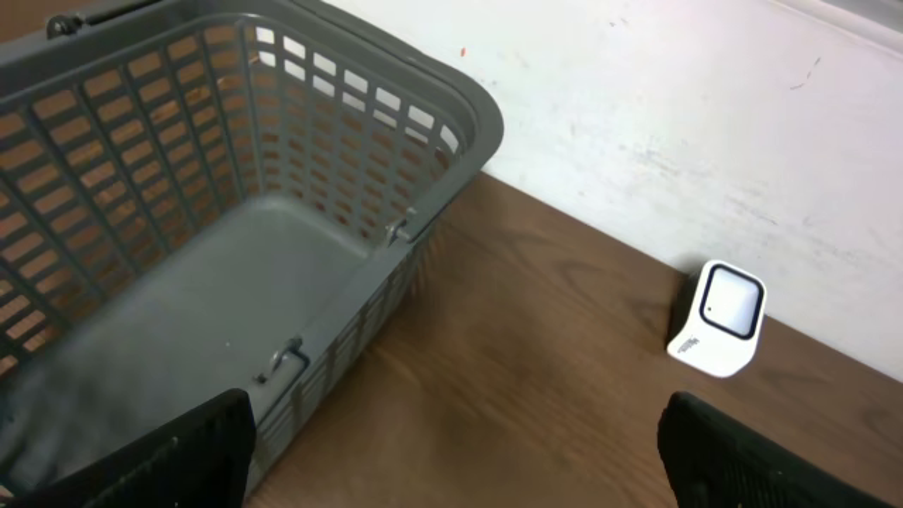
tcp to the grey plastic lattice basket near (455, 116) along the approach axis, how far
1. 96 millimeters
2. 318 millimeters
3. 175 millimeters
2
